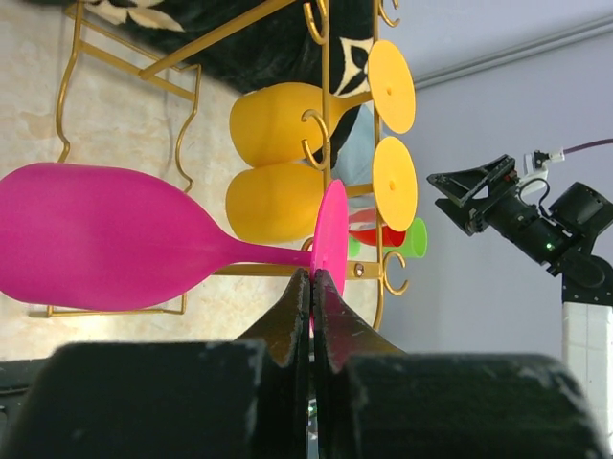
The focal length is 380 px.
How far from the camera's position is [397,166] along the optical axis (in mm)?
303

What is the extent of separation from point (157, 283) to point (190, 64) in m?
0.456

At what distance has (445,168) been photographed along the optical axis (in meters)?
0.988

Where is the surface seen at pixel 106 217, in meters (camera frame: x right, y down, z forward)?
(-0.080, -0.005, 0.146)

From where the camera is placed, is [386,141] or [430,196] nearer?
[386,141]

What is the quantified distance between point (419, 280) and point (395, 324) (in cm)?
13.5

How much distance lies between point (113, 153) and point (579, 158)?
0.901m

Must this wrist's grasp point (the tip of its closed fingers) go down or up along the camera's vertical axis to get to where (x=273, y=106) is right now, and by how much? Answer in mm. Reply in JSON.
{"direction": "up", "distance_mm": 137}

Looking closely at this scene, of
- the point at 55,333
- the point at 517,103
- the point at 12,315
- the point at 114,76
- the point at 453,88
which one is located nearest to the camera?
the point at 12,315

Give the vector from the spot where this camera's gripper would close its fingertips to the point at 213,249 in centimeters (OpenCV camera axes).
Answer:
(-4.2, -1.1, 0.6)

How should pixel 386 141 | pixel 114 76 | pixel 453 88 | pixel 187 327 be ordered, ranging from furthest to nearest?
pixel 453 88 > pixel 187 327 > pixel 114 76 > pixel 386 141

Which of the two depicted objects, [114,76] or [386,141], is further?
[114,76]

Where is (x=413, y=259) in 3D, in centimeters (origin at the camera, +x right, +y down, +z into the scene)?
(27.1, 7.9, 99.4)

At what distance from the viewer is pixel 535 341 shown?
2.616 feet

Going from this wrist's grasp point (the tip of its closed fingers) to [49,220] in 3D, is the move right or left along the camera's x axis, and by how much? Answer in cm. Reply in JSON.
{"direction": "left", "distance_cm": 10.2}

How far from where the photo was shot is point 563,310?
1.638 feet

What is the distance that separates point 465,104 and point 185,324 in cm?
87.9

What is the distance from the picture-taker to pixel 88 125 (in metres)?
0.433

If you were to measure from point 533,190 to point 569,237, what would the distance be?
90 millimetres

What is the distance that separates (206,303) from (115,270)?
1.383 ft

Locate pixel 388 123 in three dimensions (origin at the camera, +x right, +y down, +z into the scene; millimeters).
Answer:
(61, -85, 299)

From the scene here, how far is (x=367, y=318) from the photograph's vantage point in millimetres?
920

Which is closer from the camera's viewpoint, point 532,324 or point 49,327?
point 49,327

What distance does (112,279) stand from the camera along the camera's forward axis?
0.146 m

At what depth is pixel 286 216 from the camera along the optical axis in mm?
348

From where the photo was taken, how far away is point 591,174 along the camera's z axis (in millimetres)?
788

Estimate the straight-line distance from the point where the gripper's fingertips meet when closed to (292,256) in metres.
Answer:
0.016
